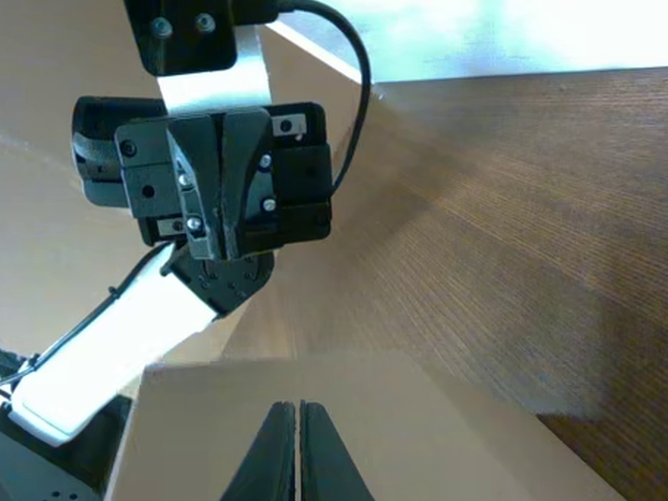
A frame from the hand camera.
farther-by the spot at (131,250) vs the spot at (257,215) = 27.0 inches
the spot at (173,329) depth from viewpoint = 13.4 inches
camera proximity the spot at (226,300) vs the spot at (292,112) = the spot at (292,112)
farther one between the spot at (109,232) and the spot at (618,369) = the spot at (109,232)
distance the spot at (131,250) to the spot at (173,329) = 24.9 inches
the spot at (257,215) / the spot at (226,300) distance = 5.1 inches
